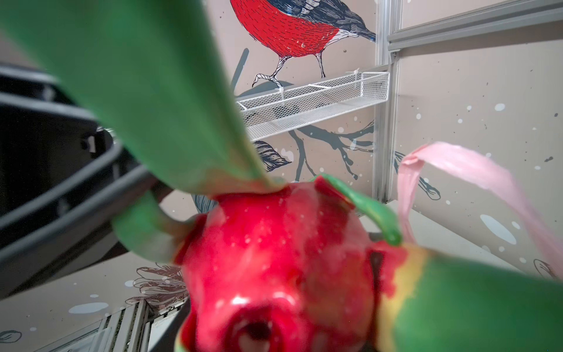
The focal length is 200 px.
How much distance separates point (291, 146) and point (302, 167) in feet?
0.224

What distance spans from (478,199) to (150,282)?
772 millimetres

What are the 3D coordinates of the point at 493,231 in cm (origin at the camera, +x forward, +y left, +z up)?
(41.9, -45.3, -11.6)

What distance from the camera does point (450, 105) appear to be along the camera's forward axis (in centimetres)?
42.7

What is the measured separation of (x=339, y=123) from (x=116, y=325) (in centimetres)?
69.3

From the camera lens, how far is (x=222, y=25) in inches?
14.39

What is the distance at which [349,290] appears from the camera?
0.204 ft

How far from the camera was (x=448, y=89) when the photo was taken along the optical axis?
42.2cm

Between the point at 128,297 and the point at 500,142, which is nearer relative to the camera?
the point at 500,142

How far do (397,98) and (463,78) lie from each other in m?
0.147

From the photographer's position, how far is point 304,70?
449mm

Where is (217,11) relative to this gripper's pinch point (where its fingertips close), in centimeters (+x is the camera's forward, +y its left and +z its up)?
(26.2, 11.4, 32.5)

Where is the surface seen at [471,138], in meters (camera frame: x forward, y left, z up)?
(0.411, -0.398, 0.067)

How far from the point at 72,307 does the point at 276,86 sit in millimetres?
631

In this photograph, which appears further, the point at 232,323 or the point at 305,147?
the point at 305,147

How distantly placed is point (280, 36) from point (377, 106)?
31.8 cm

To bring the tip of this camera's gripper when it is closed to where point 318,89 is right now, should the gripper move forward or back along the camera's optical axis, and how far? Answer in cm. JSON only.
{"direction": "forward", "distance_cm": 32.9}

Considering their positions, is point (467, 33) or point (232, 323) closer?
point (232, 323)

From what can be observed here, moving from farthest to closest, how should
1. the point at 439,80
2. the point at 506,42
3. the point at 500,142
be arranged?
the point at 439,80 → the point at 500,142 → the point at 506,42

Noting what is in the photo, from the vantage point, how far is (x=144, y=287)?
0.472m

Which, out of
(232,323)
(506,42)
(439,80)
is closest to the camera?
(232,323)

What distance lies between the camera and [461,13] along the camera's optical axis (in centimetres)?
35.1

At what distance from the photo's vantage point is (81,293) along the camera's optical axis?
0.424m

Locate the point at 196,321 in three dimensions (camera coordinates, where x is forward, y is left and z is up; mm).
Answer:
(62, 27, -44)

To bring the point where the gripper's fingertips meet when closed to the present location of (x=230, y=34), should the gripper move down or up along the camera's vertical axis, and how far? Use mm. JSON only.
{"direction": "up", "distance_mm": 297}

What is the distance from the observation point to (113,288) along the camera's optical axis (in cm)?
44.7

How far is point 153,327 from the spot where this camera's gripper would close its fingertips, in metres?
0.497
